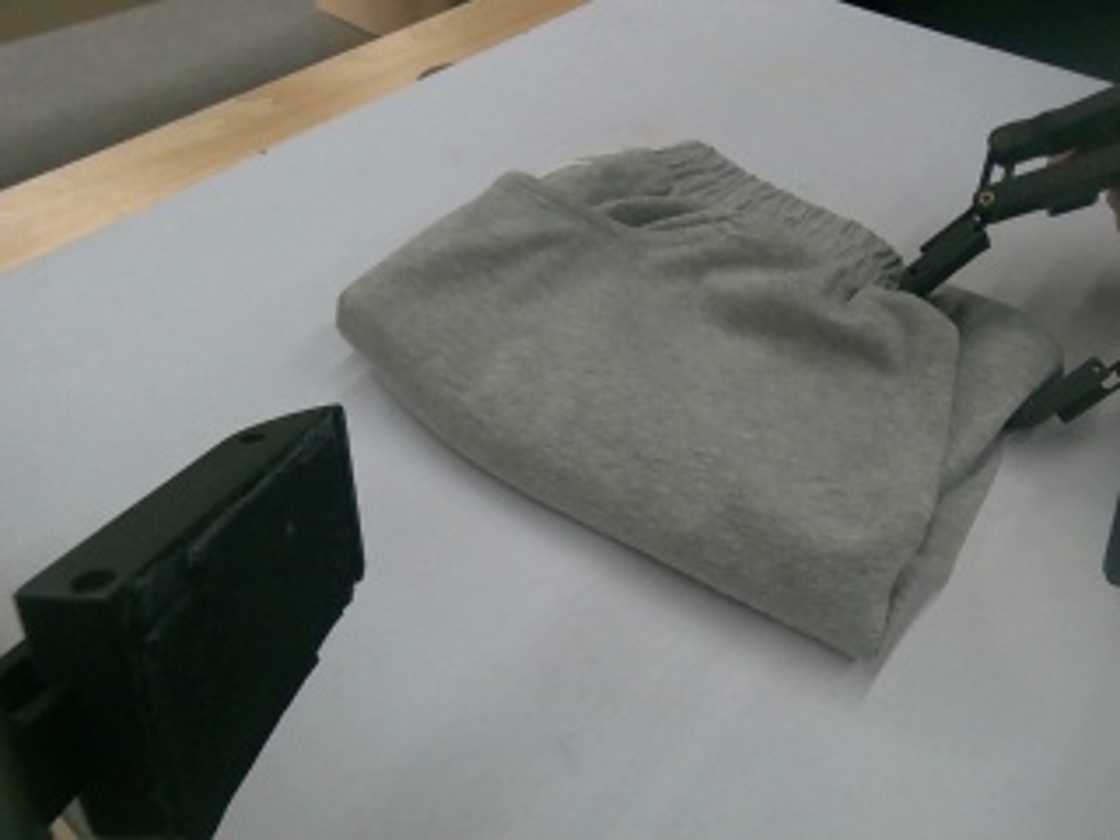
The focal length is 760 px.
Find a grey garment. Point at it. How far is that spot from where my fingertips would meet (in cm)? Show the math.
Where the fingertips would meet: pixel (718, 433), depth ≈ 11.2 cm
Grey garment: pixel (638, 327), depth ≈ 28.6 cm
Ahead = object depth − fingertip depth = 28.6 − 11.2 = 17.4 cm
Right of the fingertips ≈ -1.5 cm
Down from the fingertips ≈ -3.7 cm
Total distance = √(ahead² + right² + down²) = √(17.4² + (-1.5)² + (-3.7)²) = 17.9 cm
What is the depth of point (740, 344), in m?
0.29
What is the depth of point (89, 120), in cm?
166.4
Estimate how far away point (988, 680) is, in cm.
22.6
